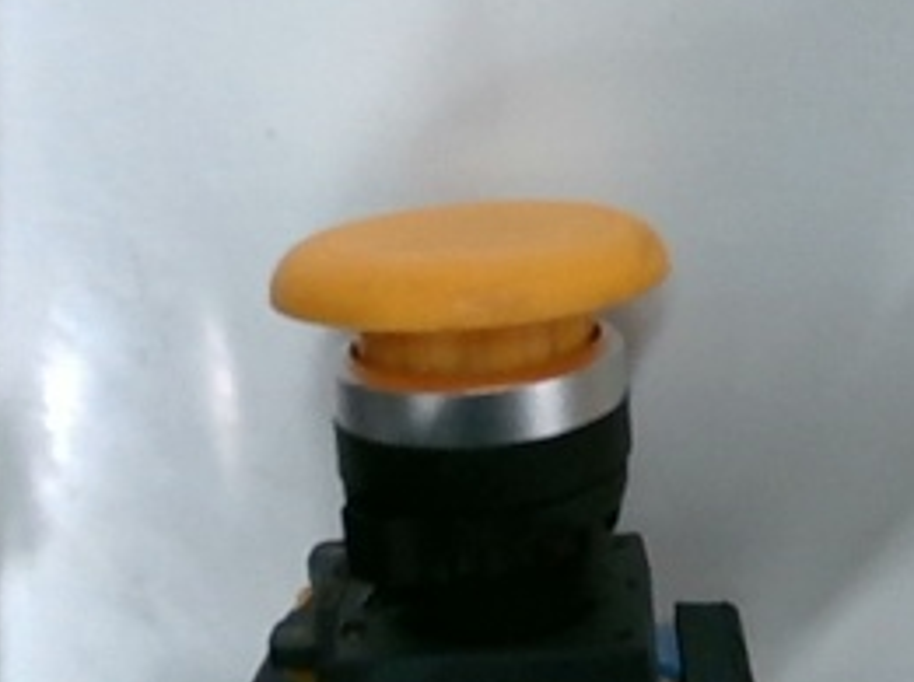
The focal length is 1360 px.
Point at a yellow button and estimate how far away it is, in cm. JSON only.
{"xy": [457, 295], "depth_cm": 13.0}
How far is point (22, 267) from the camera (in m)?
0.18
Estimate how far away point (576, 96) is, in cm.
17.2
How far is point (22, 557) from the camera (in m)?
0.19
